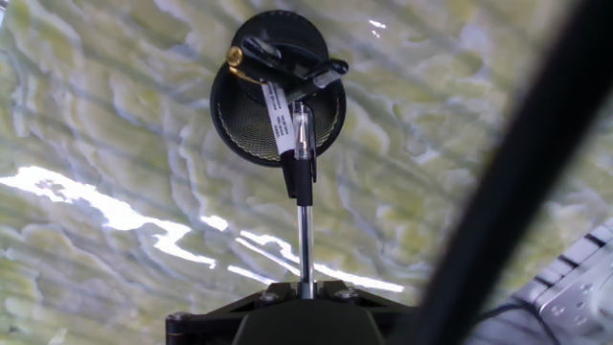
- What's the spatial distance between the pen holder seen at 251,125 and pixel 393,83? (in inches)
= 5.6
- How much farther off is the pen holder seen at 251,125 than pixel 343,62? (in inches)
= 2.9
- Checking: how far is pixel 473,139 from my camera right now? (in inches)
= 16.5
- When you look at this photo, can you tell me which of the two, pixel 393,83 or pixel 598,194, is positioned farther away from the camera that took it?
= pixel 598,194
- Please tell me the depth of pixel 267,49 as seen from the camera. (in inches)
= 9.5
